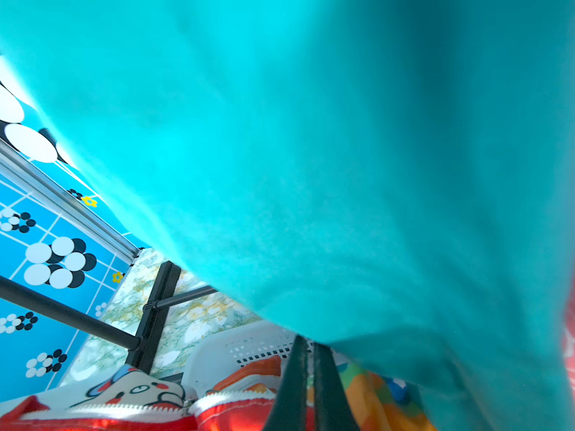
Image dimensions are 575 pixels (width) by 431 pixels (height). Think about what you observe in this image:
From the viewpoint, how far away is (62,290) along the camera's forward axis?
0.667 meters

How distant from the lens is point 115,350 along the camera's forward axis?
558 mm

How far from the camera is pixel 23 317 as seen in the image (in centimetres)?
59.5

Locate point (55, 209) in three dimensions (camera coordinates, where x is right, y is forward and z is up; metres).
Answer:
(-0.609, 0.677, 0.014)

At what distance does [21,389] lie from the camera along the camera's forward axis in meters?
0.568

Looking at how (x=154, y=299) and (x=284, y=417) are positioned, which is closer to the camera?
(x=284, y=417)

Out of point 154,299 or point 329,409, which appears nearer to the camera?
point 329,409

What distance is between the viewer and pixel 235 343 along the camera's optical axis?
392 mm

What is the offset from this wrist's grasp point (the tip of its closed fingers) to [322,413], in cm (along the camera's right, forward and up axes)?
(0.2, -3.8, 0.5)

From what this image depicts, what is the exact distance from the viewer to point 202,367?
371mm

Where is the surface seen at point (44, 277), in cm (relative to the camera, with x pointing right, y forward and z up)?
(-59.9, 64.1, -14.4)

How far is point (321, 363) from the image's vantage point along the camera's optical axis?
0.074 meters

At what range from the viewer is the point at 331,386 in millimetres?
66

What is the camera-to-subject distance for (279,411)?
61 millimetres

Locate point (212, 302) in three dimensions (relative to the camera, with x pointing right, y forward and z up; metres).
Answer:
(-0.160, 0.541, -0.177)

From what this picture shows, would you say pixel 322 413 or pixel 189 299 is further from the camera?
pixel 189 299

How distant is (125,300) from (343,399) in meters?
0.739

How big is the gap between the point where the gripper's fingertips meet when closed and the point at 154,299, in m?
0.578

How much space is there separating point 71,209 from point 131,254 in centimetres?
19.8

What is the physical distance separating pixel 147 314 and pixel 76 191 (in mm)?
417

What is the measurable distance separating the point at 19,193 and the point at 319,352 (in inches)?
33.84

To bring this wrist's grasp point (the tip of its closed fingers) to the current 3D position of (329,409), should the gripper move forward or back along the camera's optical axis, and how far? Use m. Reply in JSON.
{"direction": "back", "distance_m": 0.037}

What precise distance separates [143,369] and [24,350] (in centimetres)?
33.1

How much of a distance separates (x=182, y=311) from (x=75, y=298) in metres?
0.357
